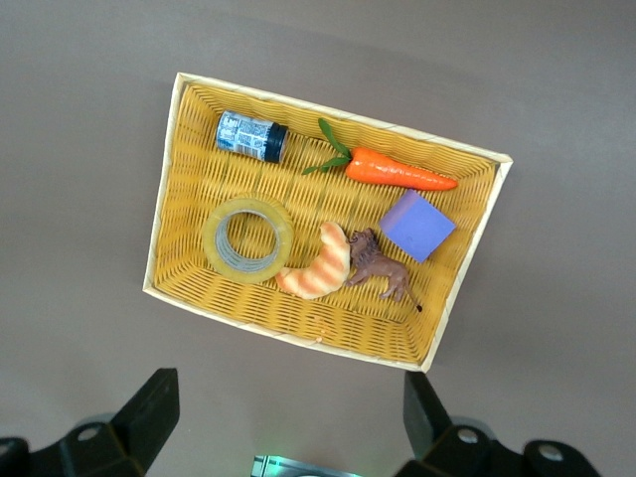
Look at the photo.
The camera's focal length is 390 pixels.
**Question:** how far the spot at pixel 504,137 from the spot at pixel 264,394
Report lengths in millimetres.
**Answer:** The distance separating the spot at pixel 504,137 and the spot at pixel 264,394 is roughly 501 mm.

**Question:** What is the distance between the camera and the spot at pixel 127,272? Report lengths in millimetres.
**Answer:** Looking through the camera, the spot at pixel 127,272 is about 560 mm away.

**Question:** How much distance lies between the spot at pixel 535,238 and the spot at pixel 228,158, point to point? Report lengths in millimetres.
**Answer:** The real-world distance between the spot at pixel 535,238 and the spot at pixel 228,158 is approximately 423 mm.

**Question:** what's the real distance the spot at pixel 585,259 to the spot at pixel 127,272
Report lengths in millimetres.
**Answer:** The distance separating the spot at pixel 585,259 and the spot at pixel 127,272 is roughly 643 mm.

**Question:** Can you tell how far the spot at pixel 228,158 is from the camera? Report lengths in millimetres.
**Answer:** The spot at pixel 228,158 sits 508 mm from the camera.

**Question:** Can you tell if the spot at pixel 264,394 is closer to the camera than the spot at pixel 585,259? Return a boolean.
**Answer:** False

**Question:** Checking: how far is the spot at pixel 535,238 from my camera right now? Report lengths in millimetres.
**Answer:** The range from the camera to the spot at pixel 535,238 is 512 mm.

